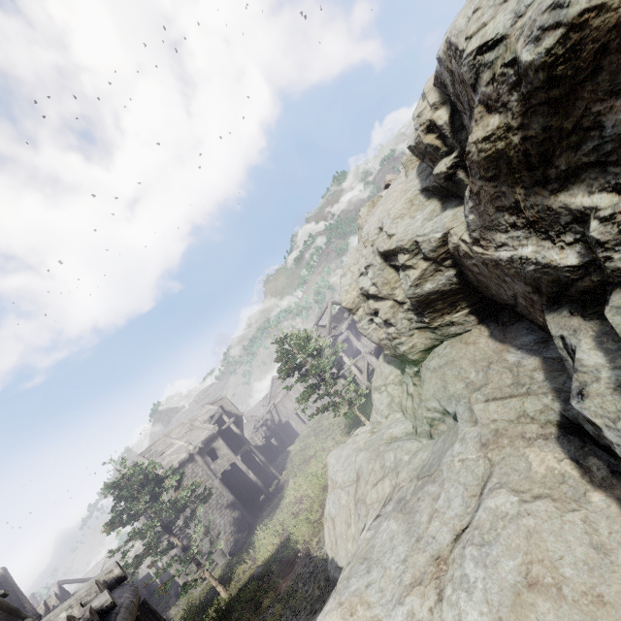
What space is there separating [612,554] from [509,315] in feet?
12.0

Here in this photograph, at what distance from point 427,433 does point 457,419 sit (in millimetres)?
1359

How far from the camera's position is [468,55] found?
2.81m

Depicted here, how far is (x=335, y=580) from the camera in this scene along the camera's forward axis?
29.1ft

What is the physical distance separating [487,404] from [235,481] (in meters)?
29.5

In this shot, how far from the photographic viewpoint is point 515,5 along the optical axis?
2.38m

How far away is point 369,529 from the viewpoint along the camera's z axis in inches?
228

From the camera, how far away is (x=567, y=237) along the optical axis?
2979mm

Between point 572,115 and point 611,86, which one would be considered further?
point 572,115

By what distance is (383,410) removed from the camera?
1109 cm

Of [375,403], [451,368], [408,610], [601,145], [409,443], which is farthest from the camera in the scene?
[375,403]

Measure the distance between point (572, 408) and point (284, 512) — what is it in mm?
18652

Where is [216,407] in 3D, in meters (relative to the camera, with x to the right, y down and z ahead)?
(-9.17, 9.46, 30.42)

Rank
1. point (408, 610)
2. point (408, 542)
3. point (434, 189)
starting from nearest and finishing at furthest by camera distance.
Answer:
1. point (408, 610)
2. point (408, 542)
3. point (434, 189)

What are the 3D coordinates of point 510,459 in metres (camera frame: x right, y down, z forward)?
(2.96, 2.20, 4.58)

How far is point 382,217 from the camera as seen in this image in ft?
24.6

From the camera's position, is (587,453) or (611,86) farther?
(587,453)

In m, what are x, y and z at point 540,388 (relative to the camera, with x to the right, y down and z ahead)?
(3.51, 1.19, 4.72)

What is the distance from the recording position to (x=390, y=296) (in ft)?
25.9

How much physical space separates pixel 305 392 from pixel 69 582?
44933mm

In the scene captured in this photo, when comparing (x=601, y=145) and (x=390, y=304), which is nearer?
(x=601, y=145)

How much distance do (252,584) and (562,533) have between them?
46.3ft

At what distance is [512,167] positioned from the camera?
3.02 meters
